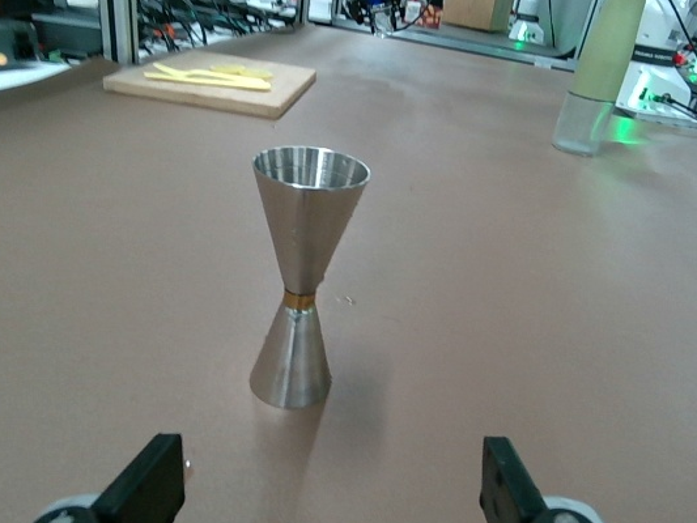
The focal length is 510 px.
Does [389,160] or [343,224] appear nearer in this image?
[343,224]

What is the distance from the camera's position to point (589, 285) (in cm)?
39.2

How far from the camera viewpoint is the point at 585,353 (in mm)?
313

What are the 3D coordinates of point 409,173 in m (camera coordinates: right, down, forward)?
(0.070, -0.099, 0.567)

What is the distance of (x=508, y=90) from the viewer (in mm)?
1210

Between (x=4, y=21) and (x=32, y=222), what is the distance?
0.549 metres

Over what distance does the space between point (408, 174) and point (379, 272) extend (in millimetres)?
226

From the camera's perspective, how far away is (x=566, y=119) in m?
0.745

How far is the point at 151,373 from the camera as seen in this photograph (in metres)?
0.251

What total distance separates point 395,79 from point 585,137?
49.1 centimetres

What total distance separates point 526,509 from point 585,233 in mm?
426

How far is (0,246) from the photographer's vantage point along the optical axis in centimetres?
32.9

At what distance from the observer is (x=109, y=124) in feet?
1.852

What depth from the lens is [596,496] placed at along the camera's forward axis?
0.221 m

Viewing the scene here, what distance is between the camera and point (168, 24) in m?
1.181

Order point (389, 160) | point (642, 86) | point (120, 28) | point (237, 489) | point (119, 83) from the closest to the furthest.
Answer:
point (237, 489)
point (389, 160)
point (119, 83)
point (120, 28)
point (642, 86)

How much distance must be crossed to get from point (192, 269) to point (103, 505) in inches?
9.03

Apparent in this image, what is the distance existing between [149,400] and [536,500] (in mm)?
182

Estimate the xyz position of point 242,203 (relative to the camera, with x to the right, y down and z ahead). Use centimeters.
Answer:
(-9.0, -5.0, 43.5)

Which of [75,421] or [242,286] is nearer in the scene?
[75,421]

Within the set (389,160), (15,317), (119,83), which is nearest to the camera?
(15,317)

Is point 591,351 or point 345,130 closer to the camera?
point 591,351

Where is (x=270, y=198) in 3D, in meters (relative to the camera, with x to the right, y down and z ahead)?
(-0.029, -0.024, 0.190)
